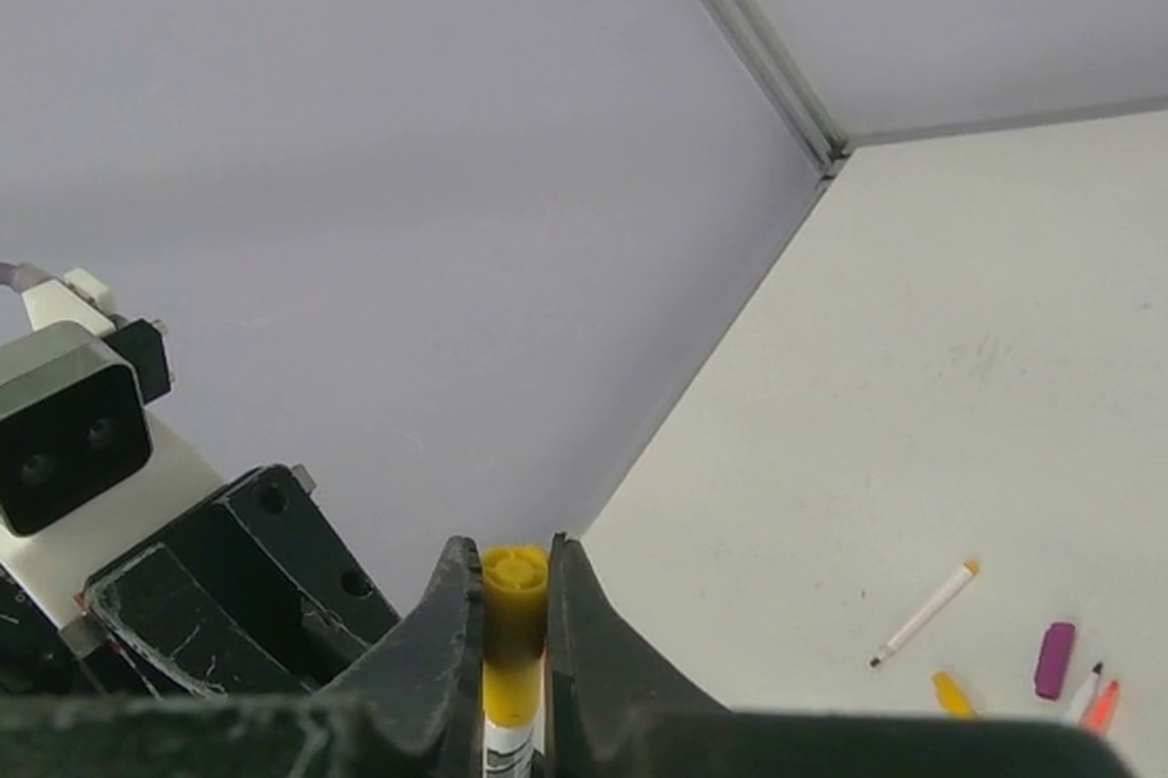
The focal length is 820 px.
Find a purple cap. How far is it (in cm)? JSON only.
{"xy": [1057, 648], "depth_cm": 43.4}
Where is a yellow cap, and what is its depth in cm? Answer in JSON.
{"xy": [513, 568], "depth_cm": 12.6}
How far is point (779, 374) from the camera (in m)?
0.722
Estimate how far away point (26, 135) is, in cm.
57.3
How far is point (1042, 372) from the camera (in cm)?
54.2
